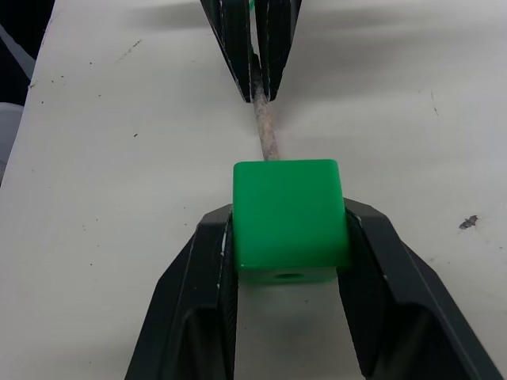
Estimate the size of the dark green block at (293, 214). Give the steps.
True span ≈ 2.7 cm
Opposite edges: (233, 216), (344, 213)
Span in the image = sqrt((344 - 233)^2 + (216 - 213)^2) = 111 px
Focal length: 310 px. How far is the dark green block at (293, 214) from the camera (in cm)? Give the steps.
Distance = focal length * true span / span in the image = 310 * 2.7 / 111 = 7.5 cm
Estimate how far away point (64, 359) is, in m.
0.088
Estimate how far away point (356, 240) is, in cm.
7.0
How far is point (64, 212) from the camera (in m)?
0.108
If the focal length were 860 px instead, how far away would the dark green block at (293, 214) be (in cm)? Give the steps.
Distance = focal length * true span / span in the image = 860 * 2.7 / 111 = 20.9 cm
